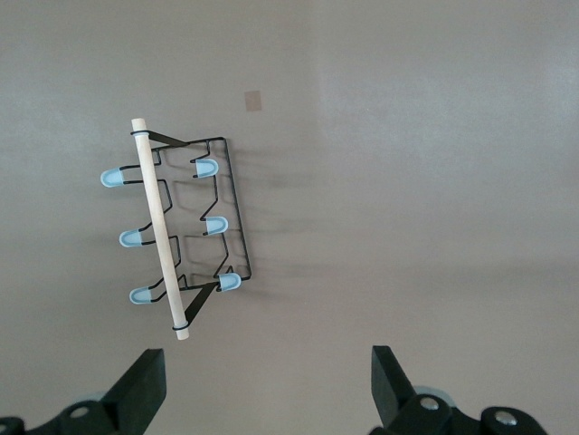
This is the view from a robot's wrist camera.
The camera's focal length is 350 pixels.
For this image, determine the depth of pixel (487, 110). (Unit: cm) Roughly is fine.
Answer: 54
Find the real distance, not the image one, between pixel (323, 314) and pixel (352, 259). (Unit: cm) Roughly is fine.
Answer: 10
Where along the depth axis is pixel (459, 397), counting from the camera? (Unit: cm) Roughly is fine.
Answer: 61
